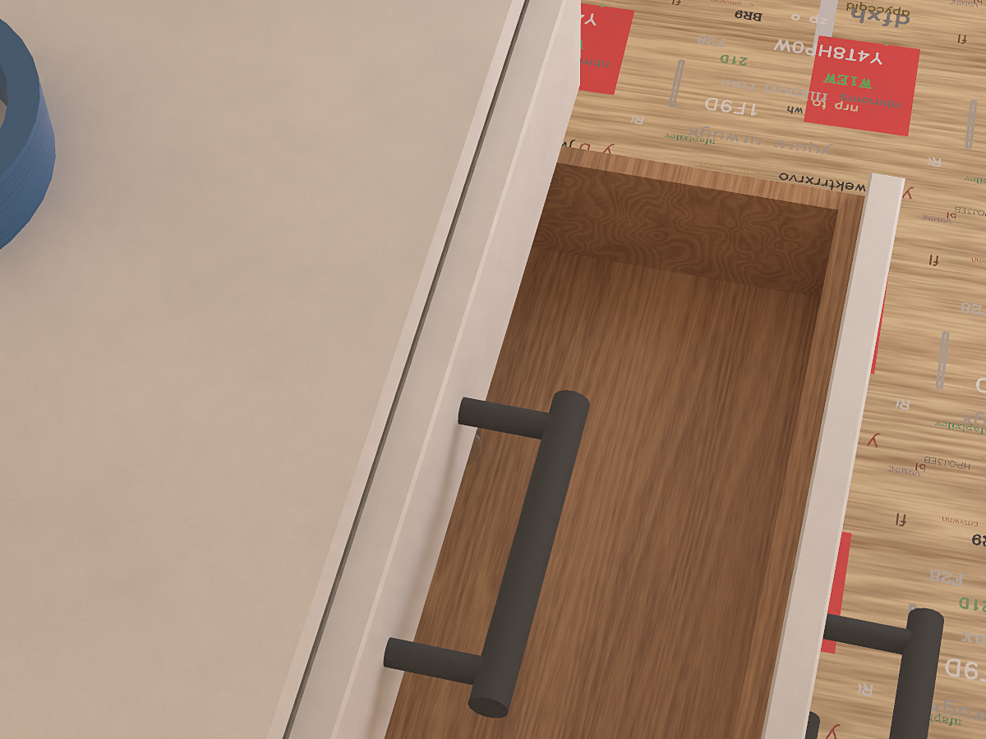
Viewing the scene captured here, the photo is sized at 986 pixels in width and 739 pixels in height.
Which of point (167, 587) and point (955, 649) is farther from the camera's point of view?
point (955, 649)

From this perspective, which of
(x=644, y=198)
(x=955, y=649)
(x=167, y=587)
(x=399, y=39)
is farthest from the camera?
(x=955, y=649)

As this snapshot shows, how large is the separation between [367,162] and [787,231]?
0.197 meters

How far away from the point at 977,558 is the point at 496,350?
1.395 ft

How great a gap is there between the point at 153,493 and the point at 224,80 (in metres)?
0.143

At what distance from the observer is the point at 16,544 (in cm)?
56.4

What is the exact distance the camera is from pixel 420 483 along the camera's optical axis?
0.600 meters

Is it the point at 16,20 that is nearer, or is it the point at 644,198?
the point at 16,20

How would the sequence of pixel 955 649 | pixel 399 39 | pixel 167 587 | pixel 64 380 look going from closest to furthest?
1. pixel 167 587
2. pixel 64 380
3. pixel 399 39
4. pixel 955 649

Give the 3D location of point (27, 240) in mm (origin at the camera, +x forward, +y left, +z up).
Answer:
(622, 129, 36)

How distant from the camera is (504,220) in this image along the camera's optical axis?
65.8cm

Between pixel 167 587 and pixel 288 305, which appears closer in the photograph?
pixel 167 587

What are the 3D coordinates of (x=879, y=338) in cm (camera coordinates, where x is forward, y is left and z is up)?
(111.1, -19.1, 1.5)

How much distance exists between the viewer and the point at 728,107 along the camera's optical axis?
3.949 ft

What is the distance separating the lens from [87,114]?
649mm

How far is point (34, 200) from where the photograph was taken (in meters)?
0.626

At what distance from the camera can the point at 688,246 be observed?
2.613 feet

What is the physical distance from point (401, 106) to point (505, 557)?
169 millimetres

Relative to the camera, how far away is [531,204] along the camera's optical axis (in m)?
0.701

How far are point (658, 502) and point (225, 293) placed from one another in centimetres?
20.3

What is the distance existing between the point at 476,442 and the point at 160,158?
0.507 feet

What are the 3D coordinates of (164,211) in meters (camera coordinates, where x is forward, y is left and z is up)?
(0.627, 0.091, 0.044)

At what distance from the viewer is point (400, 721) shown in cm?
70.7
